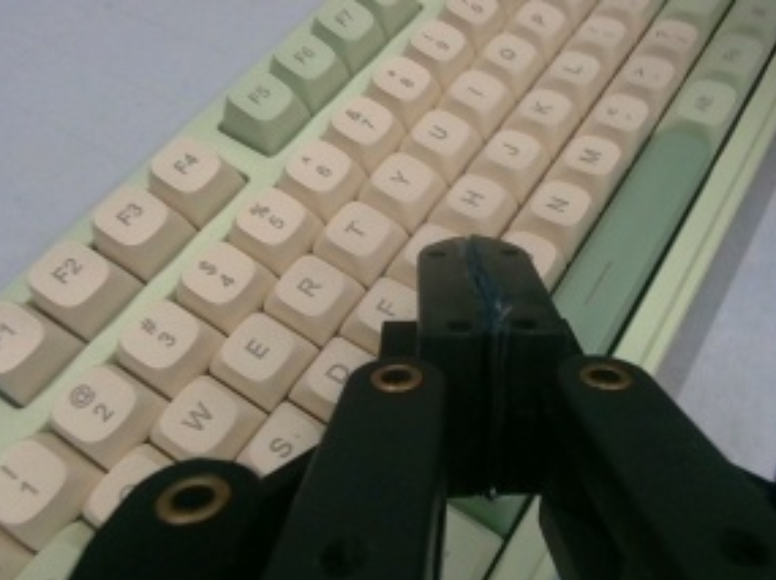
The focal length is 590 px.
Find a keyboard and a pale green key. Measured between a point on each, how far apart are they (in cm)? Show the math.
Keyboard: at (556, 126), depth ≈ 16.1 cm
Pale green key: at (265, 110), depth ≈ 15.6 cm
Difference across the image ≈ 7.8 cm
Depth difference = 16.1 - 15.6 = 0.5 cm
Distance = √(difference across the image² + depth difference²) = √(7.8² + 0.5²) = 7.8 cm
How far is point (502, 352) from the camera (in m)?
0.082
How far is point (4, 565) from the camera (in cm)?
10.9
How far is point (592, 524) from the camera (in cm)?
7.4
